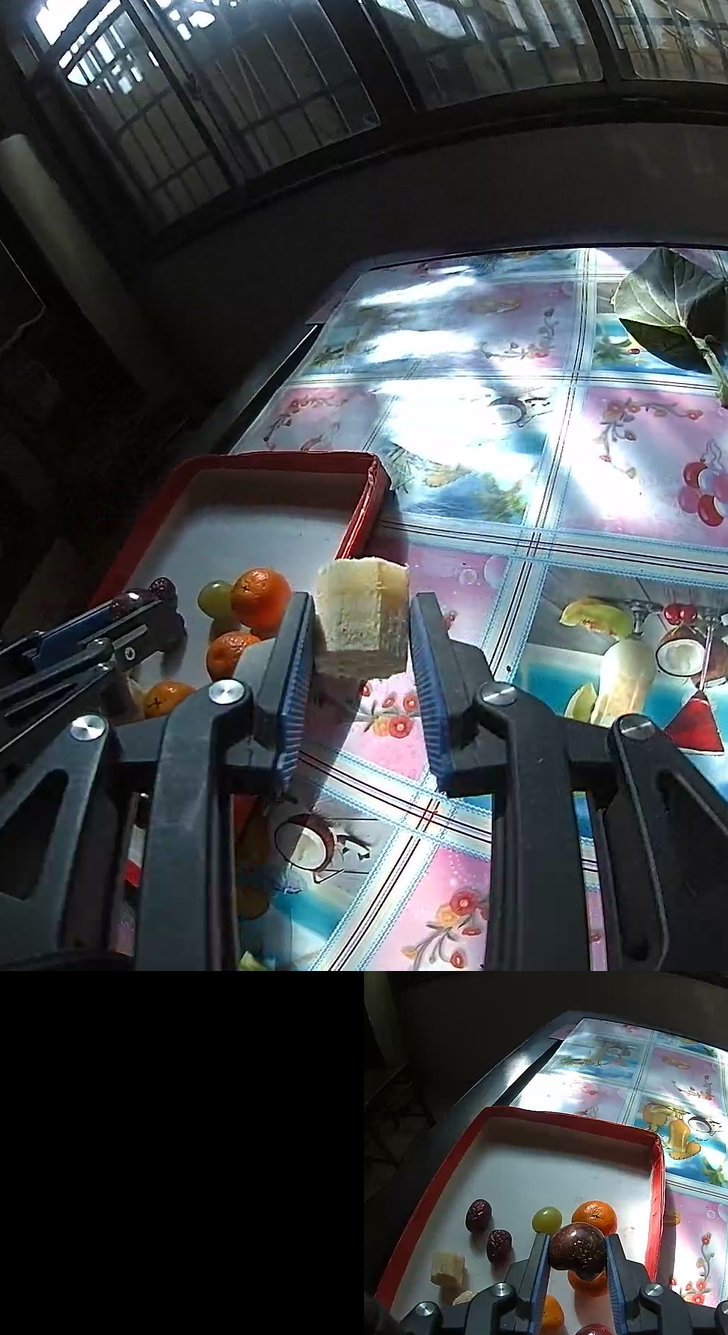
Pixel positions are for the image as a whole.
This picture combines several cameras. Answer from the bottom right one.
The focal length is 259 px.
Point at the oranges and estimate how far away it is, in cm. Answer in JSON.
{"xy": [595, 1216], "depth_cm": 19.3}
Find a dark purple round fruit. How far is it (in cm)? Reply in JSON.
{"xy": [578, 1250], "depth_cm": 10.9}
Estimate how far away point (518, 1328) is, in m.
0.068
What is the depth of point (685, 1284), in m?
0.190
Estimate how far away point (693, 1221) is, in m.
0.226
